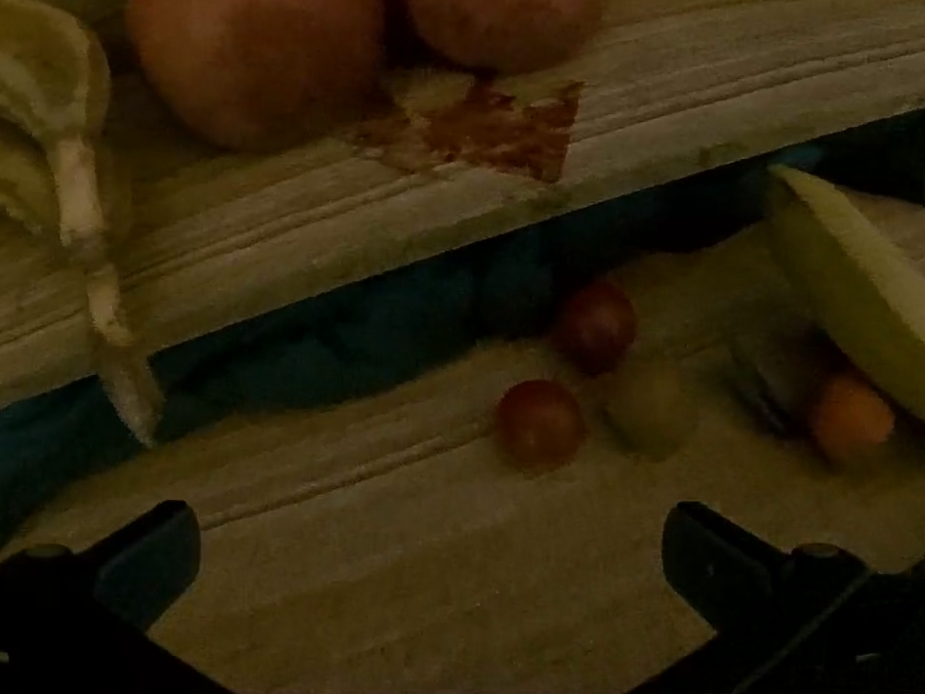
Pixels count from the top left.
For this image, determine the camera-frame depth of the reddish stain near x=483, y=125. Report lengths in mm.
Approximately 194mm.
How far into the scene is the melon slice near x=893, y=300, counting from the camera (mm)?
The depth is 170mm.
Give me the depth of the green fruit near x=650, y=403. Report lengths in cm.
20.1cm from the camera.
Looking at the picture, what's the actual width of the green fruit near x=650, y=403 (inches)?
Just about 1.0in.
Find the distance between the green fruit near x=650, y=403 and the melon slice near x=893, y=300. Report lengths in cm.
~7.7cm
